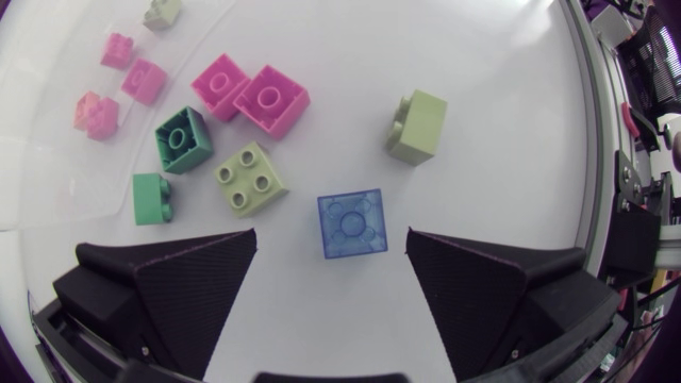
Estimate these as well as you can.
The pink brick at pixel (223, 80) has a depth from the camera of 5.3 in.
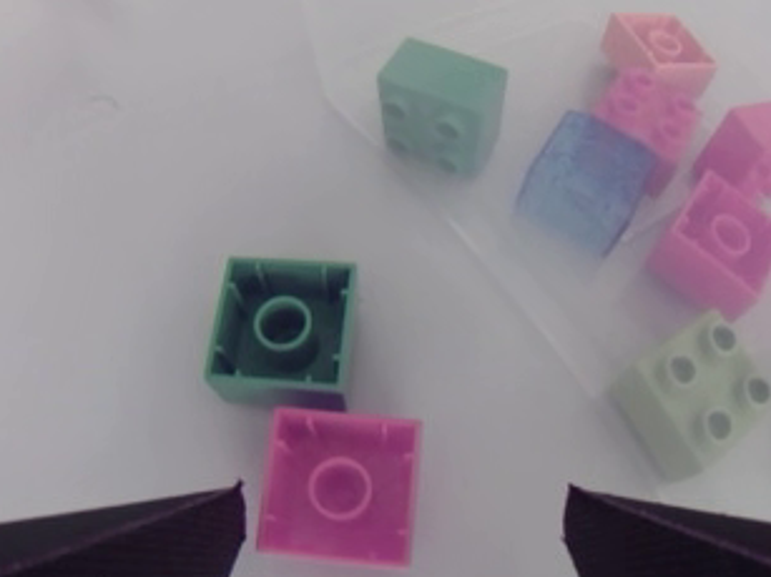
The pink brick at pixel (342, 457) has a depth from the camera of 4.7 in.
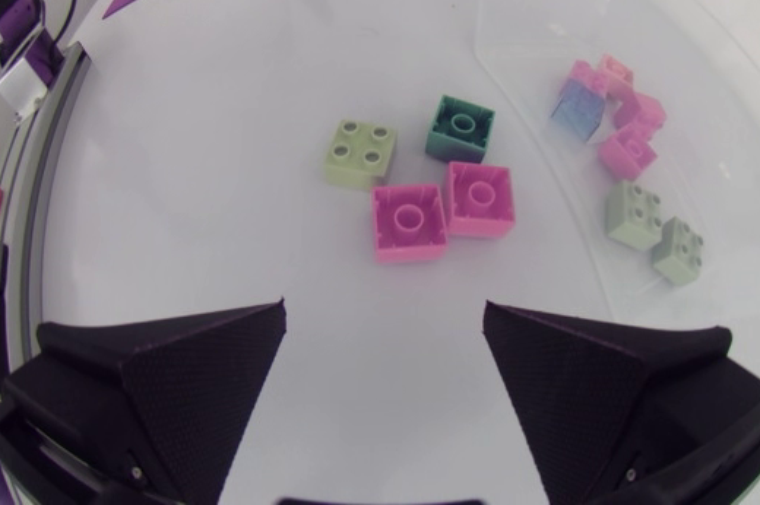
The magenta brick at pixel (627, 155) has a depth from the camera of 6.5 in.
